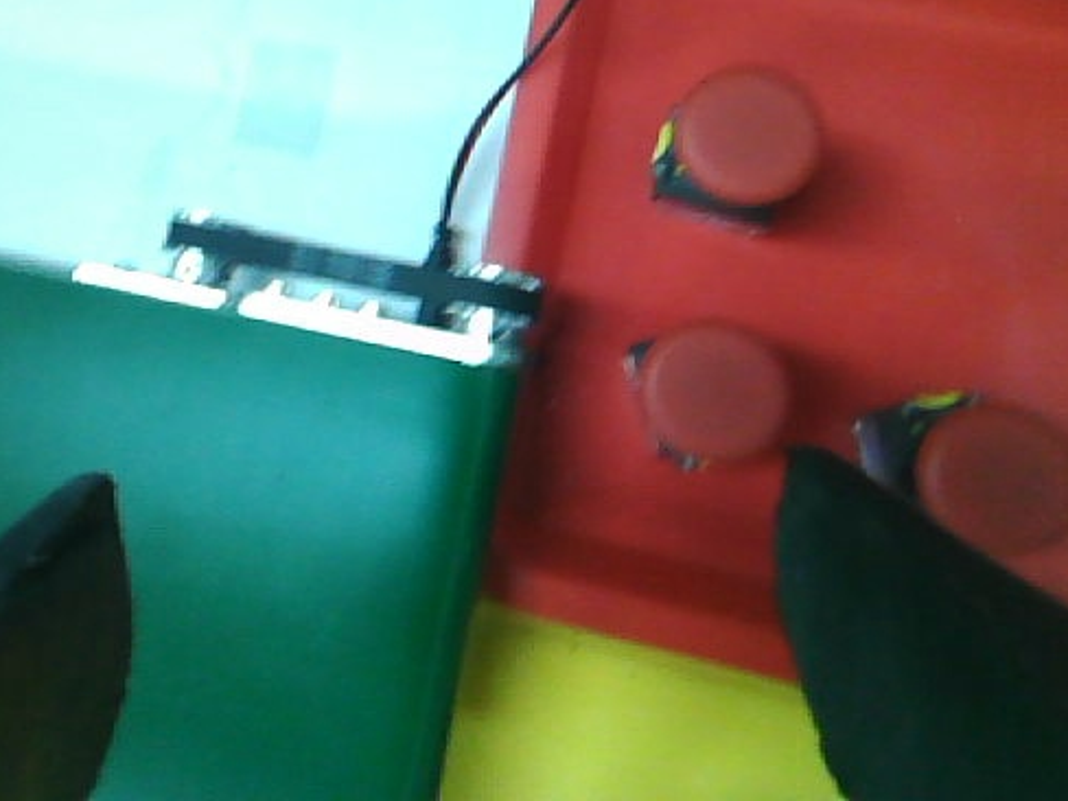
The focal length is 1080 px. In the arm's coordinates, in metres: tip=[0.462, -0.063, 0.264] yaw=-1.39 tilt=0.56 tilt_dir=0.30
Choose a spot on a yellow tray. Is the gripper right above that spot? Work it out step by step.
Yellow tray: at (622, 723)
Going straight down, the gripper lands at: (516, 493)
Gap right in the image ≈ 0.031 m
Gap up in the image ≈ -0.070 m
Image right, in the arm's axes = (cos(yaw), sin(yaw)) = (cos(-1.39), sin(-1.39)) = (0.180, -0.984)
Image up, in the arm's axes = (-sin(yaw), cos(yaw)) = (0.984, 0.180)
Move = gap right · image right + gap up · image up = 0.031 · (0.180, -0.984) + (-0.070) · (0.984, 0.180) = (-0.063, -0.043) m
Target = tip + move = (0.462, -0.063) + (-0.063, -0.043) = (0.399, -0.106) m
Distance to move = √((-0.063)² + (-0.043)²) = 0.076 m
Lined up (within 0.02 m)? 0.076 ≥ 0.02, so no
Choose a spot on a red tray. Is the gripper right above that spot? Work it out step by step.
Red tray: at (972, 14)
Going straight down, the gripper lands at: (516, 493)
Gap right in the image ≈ 0.151 m
Gap up in the image ≈ 0.149 m
Image right, in the arm's axes = (cos(yaw), sin(yaw)) = (cos(-1.39), sin(-1.39)) = (0.180, -0.984)
Image up, in the arm's axes = (-sin(yaw), cos(yaw)) = (0.984, 0.180)
Move = gap right · image right + gap up · image up = 0.151 · (0.180, -0.984) + 0.149 · (0.984, 0.180) = (0.174, -0.122) m
Target = tip + move = (0.462, -0.063) + (0.174, -0.122) = (0.636, -0.185) m
Distance to move = √(0.174² + (-0.122)²) = 0.213 m
Lined up (within 0.02 m)? 0.213 ≥ 0.02, so no
